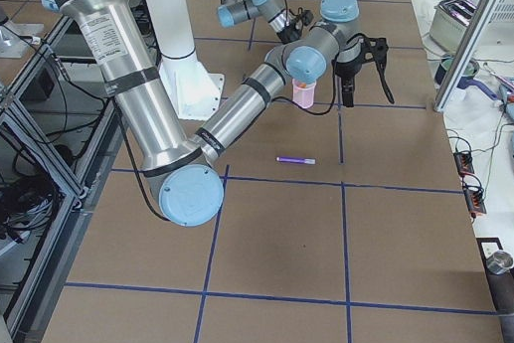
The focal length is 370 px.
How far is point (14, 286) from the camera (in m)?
1.78
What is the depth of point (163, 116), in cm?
63.1
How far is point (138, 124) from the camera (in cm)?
62.6
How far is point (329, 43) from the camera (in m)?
0.75
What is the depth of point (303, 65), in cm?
74.2
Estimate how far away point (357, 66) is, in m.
0.90
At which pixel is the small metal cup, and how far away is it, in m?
(499, 262), 1.089 m
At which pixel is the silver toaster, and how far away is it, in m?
(452, 16), 1.745 m
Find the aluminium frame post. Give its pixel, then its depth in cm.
(477, 32), 115.7 cm
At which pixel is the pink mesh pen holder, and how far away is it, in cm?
(303, 94), 141.9 cm
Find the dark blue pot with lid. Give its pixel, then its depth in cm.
(467, 80), 160.6 cm
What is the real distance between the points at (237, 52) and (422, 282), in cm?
123.1
